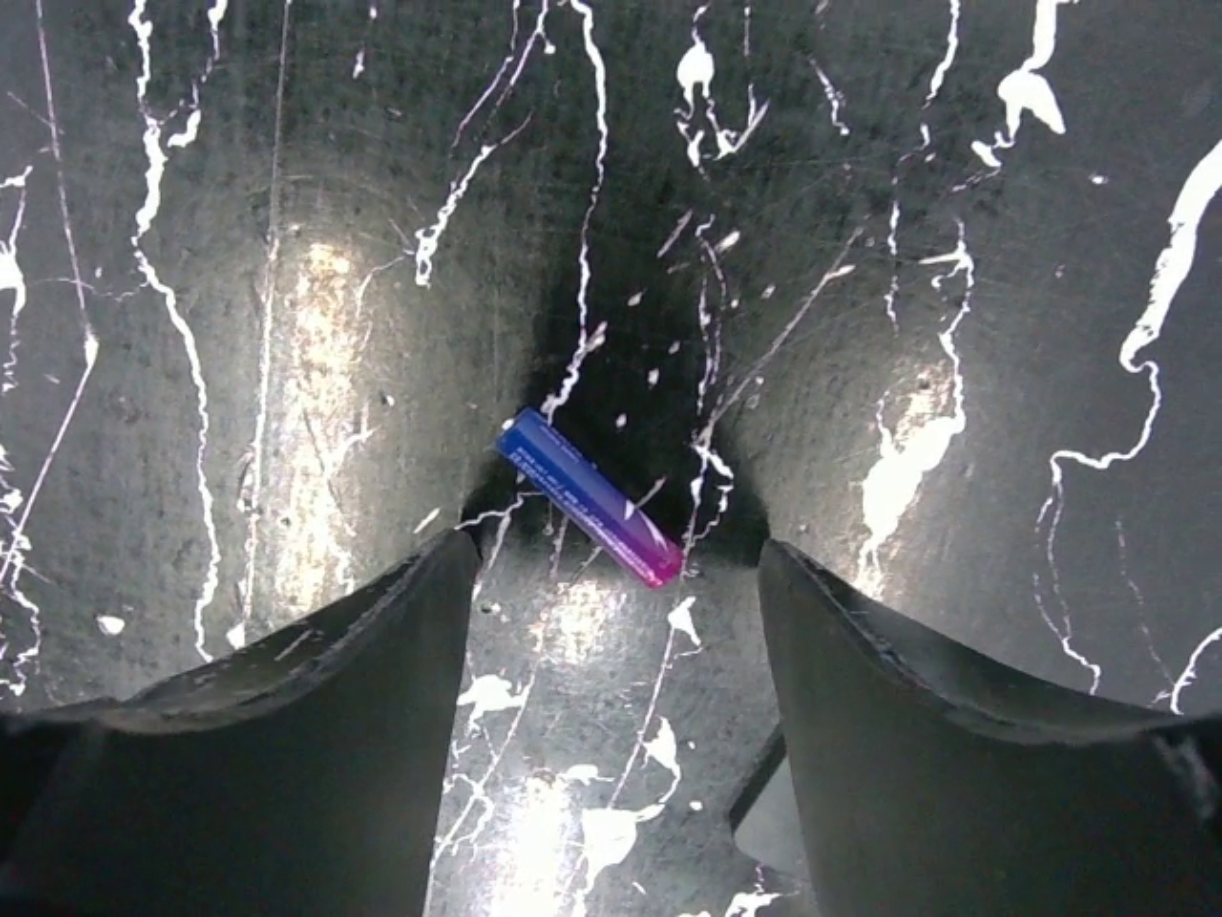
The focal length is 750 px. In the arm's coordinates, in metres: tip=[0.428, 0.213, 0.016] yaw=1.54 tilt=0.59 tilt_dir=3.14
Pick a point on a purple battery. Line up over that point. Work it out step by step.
Purple battery: pixel (545, 457)
Spot straight below the gripper: (609, 564)
Offset right in the image: about -0.012 m
Offset up in the image: about 0.024 m
Image right, in the arm's axes = (cos(yaw), sin(yaw)) = (cos(1.54), sin(1.54)) = (0.031, 1.000)
Image up, in the arm's axes = (-sin(yaw), cos(yaw)) = (-1.000, 0.031)
Move = offset right * image right + offset up * image up = -0.012 * (0.031, 1.000) + 0.024 * (-1.000, 0.031) = (-0.024, -0.011) m
Goal = tip + move = (0.428, 0.213) + (-0.024, -0.011) = (0.404, 0.202) m
Length of the move = sqrt((-0.024)^2 + (-0.011)^2) = 0.026 m
Already lined up (within 0.02 m)? 0.026 >= 0.02, so no
